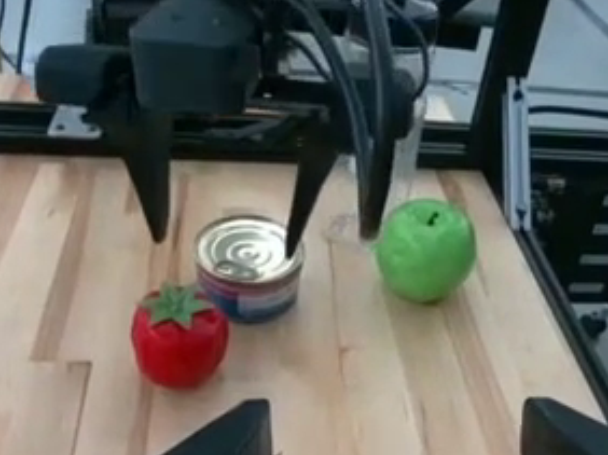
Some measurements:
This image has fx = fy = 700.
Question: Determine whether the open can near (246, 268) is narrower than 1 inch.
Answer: no

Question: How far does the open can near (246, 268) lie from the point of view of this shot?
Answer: about 20.5 inches

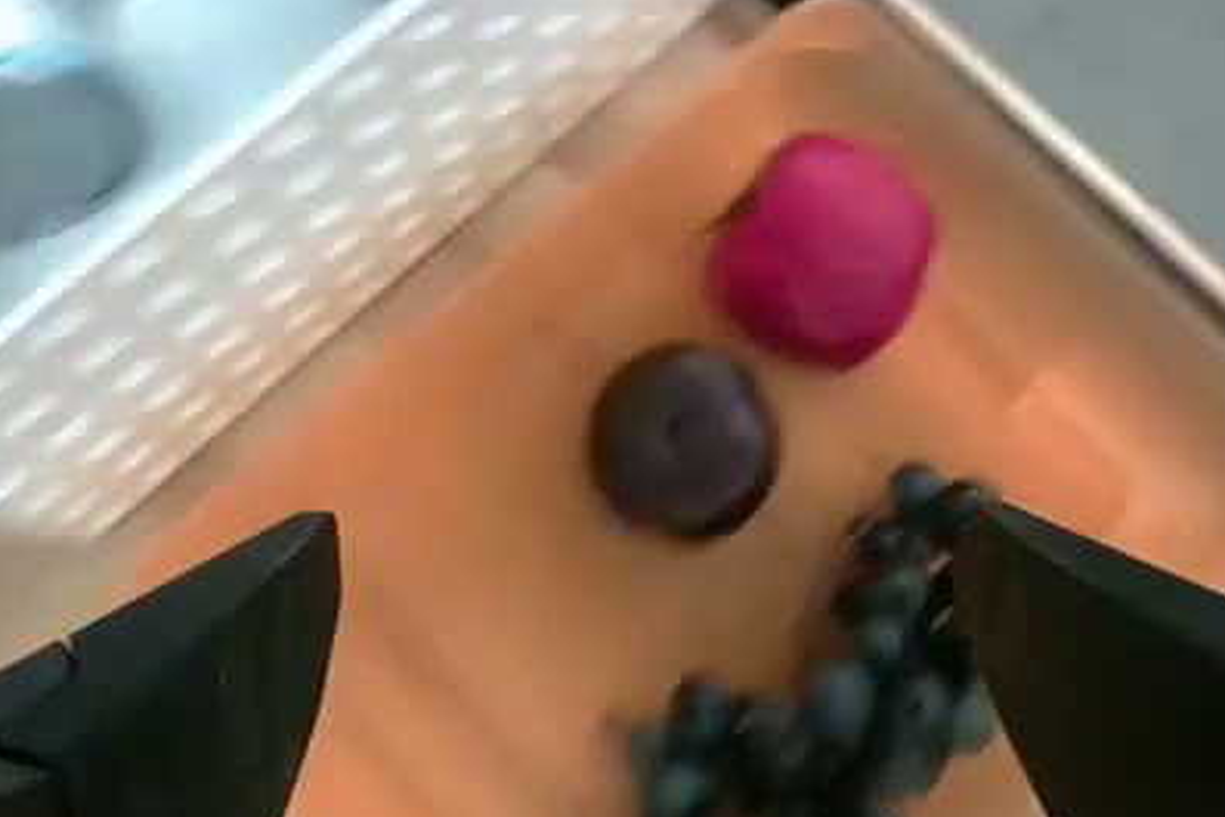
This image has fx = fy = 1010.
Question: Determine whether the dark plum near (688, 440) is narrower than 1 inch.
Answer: no

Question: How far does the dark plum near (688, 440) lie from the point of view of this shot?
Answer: about 10.5 inches

